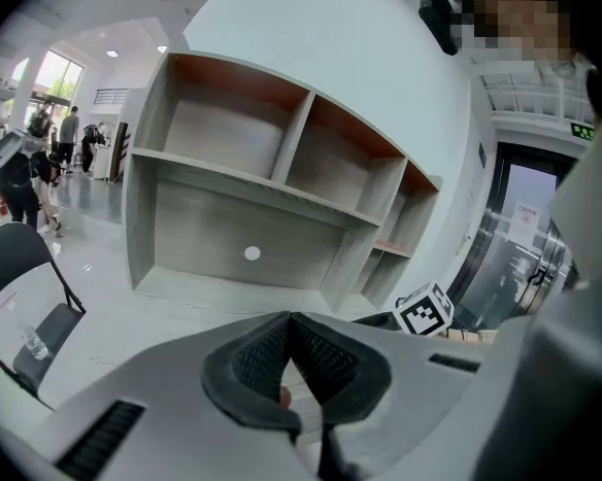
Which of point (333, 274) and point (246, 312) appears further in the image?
point (333, 274)

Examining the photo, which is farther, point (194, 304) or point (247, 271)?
point (247, 271)

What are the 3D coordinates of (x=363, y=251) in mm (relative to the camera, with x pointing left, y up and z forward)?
(-191, -35, 460)

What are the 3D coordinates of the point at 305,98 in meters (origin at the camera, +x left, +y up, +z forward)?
(-0.014, 0.290, 0.251)

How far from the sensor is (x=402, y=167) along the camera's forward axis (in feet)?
1.23

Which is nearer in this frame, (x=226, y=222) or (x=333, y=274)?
(x=226, y=222)

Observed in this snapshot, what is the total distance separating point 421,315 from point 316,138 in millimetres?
471

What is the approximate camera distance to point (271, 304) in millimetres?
454

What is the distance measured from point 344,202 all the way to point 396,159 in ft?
0.69

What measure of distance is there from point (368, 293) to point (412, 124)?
2.502ft

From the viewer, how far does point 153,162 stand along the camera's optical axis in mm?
248

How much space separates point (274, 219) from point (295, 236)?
89 millimetres

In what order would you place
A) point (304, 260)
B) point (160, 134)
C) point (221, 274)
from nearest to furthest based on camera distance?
point (160, 134), point (221, 274), point (304, 260)

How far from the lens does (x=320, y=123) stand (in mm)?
363

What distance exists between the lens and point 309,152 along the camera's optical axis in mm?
408

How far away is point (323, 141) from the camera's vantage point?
40.6cm

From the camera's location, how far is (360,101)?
38.2 centimetres

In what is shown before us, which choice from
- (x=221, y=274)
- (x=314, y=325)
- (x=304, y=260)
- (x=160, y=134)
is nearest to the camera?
(x=314, y=325)

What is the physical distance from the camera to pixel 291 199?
1.404ft

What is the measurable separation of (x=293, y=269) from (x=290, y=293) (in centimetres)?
8.8

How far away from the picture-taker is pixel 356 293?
2.346ft

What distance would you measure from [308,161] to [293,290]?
44.4 cm

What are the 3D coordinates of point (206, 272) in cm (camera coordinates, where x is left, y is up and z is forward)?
(30.3, -10.5, 44.6)
